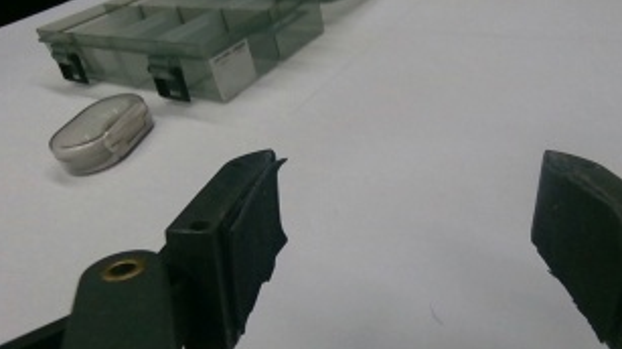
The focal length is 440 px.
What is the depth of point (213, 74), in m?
0.276
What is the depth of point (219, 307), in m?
0.071
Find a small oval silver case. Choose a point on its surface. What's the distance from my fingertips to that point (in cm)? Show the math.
Where the fingertips would meet: at (406, 196), depth ≈ 11.2 cm
Small oval silver case: at (102, 132), depth ≈ 24.7 cm
Forward = object depth - fingertip depth = 24.7 - 11.2 = 13.5 cm
Right of the fingertips ≈ -16.1 cm
Down from the fingertips ≈ -2.7 cm
Total distance = √(forward² + right² + down²) = √(13.5² + (-16.1)² + (-2.7)²) = 21.2 cm
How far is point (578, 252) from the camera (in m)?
0.084
